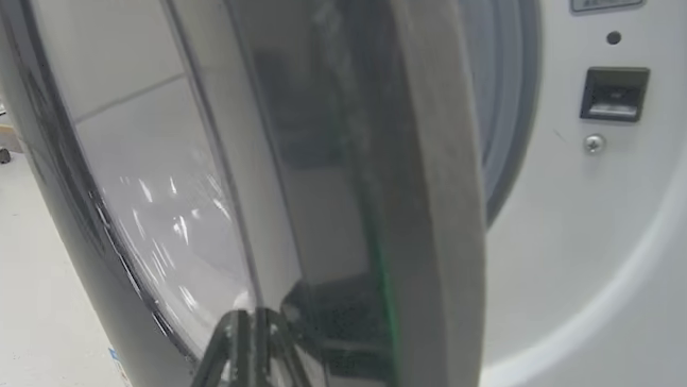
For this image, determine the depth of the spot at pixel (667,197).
about 23.3 centimeters
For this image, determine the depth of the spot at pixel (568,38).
about 24.1 centimeters
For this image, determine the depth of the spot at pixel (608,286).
about 26.4 centimeters
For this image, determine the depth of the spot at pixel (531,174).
about 27.3 centimeters
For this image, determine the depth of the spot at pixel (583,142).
about 25.5 centimeters
